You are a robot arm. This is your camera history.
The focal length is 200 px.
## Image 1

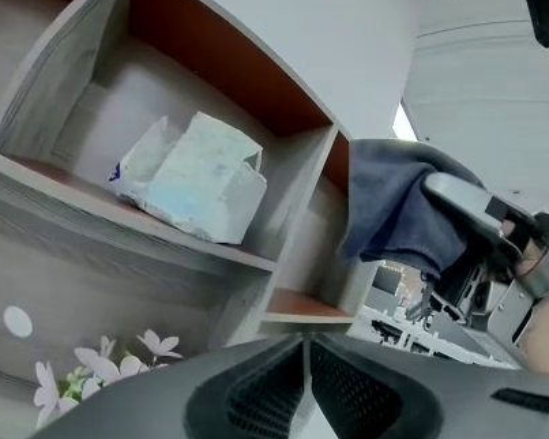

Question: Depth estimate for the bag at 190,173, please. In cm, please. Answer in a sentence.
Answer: Its depth is about 18.5 centimeters.

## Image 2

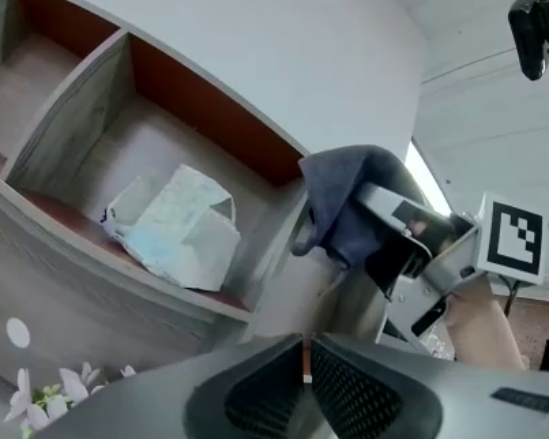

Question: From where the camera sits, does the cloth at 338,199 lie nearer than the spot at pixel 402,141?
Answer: Yes

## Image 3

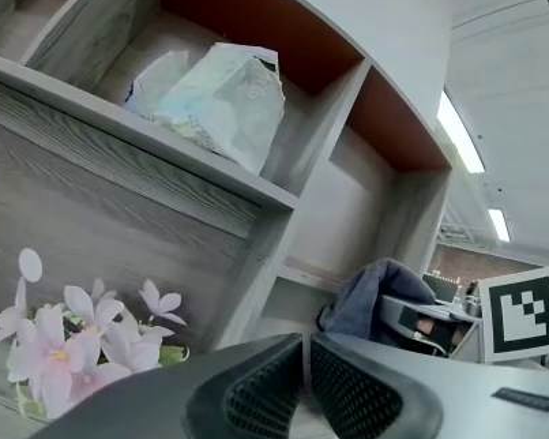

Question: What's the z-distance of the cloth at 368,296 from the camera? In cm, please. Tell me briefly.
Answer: Somewhere near 17.4 centimeters.

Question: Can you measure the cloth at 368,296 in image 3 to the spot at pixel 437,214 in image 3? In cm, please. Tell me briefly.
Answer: 23.8 centimeters

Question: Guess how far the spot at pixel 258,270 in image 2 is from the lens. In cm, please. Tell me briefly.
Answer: Looks like 26.9 centimeters.

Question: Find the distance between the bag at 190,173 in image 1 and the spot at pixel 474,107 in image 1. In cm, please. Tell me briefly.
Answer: ~238.4 centimeters

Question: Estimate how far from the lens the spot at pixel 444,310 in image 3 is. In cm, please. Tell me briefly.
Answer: Somewhere near 13.6 centimeters.

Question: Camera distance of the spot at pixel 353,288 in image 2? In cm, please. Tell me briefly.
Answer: Around 42.0 centimeters.

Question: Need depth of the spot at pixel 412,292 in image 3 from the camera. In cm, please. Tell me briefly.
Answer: Looks like 17.0 centimeters.

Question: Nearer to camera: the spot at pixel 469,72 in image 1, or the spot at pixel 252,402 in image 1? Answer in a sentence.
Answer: The spot at pixel 252,402 in image 1 is nearer the lens.

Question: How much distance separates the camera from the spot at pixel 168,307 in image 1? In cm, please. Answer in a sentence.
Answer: I'd say 29.7 centimeters.

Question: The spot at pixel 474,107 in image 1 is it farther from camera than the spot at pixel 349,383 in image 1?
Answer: Yes

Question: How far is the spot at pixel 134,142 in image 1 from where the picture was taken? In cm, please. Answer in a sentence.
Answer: The camera is 24.8 centimeters from the spot at pixel 134,142 in image 1.

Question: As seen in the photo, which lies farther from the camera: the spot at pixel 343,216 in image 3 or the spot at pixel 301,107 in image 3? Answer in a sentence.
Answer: The spot at pixel 343,216 in image 3 is farther.

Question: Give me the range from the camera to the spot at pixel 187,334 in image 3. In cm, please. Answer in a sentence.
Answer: It's about 28.7 centimeters away.

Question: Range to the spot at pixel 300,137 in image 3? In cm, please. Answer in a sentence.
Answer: The camera is 28.1 centimeters from the spot at pixel 300,137 in image 3.

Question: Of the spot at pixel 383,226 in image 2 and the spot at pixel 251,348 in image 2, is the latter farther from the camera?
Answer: No

